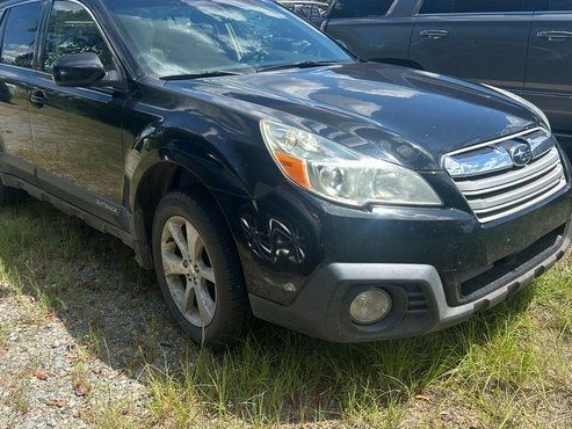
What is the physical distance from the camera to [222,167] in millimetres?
2463

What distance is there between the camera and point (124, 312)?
10.8ft

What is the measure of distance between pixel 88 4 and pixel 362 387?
252 cm

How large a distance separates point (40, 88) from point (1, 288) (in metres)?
1.23

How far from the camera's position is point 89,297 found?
3473 millimetres

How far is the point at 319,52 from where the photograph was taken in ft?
12.6

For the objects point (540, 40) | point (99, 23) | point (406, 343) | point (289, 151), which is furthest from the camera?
point (540, 40)

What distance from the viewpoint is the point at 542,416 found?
2.39 m

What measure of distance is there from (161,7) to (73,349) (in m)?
1.90

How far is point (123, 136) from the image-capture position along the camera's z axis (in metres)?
3.06

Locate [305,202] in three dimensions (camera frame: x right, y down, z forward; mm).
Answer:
(69, -43, 2227)

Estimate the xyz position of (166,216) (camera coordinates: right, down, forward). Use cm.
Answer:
(-54, 1, 284)

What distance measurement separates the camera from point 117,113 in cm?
310

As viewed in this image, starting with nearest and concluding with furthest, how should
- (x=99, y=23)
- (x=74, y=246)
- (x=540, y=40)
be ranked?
(x=99, y=23) → (x=74, y=246) → (x=540, y=40)

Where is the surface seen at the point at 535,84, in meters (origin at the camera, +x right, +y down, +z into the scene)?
(1.95, -1.02, 4.96)

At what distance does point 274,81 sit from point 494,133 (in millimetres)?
1061

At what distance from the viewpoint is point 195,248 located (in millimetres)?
2734

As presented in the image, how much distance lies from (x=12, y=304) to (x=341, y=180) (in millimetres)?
2133

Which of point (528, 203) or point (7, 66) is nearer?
point (528, 203)

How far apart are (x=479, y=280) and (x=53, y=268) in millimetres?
2557

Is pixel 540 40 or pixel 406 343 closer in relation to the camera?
pixel 406 343

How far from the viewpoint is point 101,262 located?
3.92 m
